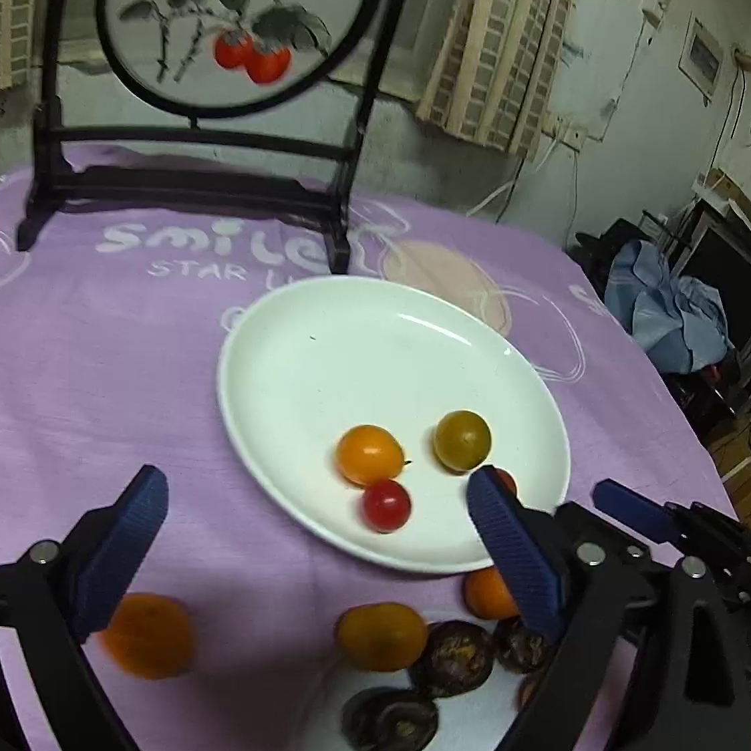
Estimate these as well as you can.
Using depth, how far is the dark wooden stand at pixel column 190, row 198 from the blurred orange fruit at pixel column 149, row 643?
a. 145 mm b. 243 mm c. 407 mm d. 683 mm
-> c
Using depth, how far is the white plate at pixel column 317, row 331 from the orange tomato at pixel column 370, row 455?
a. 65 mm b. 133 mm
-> b
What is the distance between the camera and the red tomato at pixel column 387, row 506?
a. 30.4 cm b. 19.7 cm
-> b
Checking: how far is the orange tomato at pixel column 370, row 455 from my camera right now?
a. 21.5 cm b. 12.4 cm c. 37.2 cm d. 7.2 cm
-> a
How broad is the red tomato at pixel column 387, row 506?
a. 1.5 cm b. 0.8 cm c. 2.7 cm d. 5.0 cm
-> c
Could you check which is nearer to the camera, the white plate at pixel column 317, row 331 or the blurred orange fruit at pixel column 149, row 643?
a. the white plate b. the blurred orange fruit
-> b
